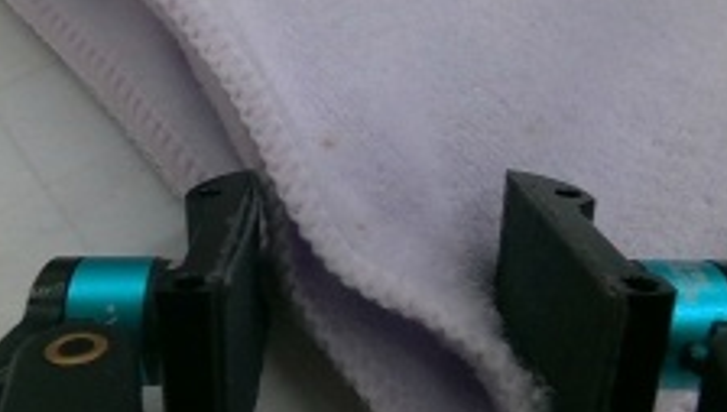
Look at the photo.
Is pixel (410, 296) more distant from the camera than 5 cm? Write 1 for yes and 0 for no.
1

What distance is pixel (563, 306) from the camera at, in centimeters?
Looks like 7.9 cm.

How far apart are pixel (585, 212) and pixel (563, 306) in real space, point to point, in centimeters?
Somewhere around 1.6 cm.

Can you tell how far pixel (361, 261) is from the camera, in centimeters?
8.9 cm or so.

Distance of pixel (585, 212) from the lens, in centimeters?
Its depth is about 9.0 cm.

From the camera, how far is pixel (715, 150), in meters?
It's 0.130 m away.

